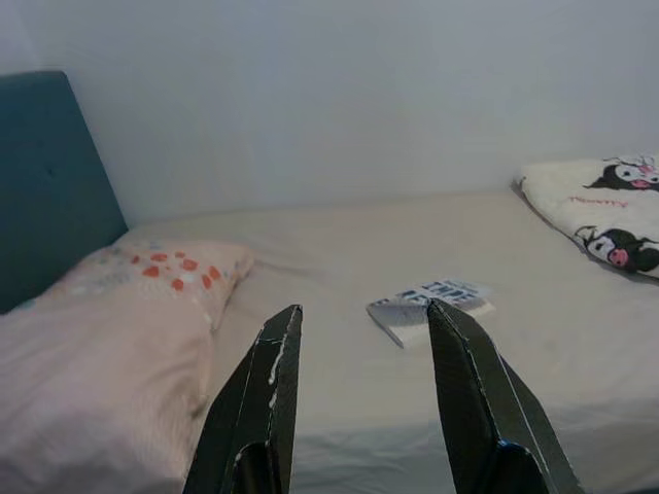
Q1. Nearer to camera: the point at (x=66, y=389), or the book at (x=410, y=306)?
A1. Pretty sure it's the point at (x=66, y=389).

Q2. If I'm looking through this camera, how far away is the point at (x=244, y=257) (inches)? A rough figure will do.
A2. Somewhere near 39 inches.

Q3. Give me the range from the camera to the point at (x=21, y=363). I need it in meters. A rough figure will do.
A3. 0.54 meters or so.

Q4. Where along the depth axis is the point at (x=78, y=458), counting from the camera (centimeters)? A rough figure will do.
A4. I'd estimate 50 centimeters.

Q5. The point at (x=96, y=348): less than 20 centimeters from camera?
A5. no

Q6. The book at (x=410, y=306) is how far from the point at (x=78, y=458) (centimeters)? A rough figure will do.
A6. Looks like 55 centimeters.

